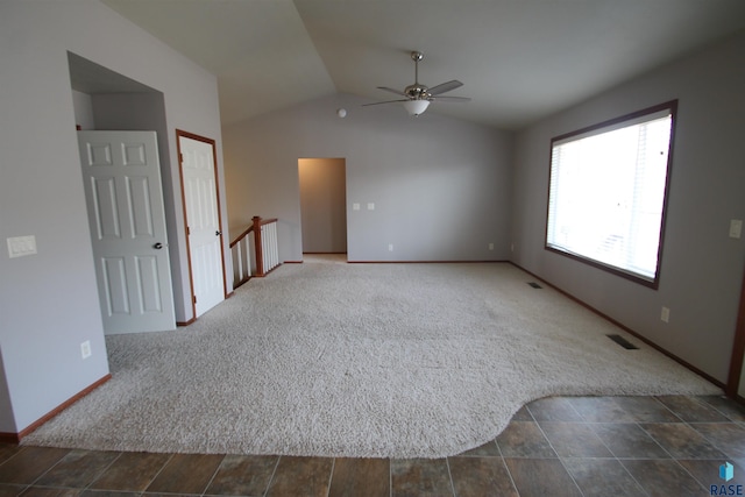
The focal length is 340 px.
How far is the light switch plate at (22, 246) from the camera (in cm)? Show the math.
Endpoints: (7, 248), (36, 244)
Real size ~ 17.5 cm
Size in pixels = sqrt((36 - 7)**2 + (248 - 244)**2) = 29 px
Distance = focal length * real size / size in pixels = 340 * 17.5 / 29 = 205.2 cm
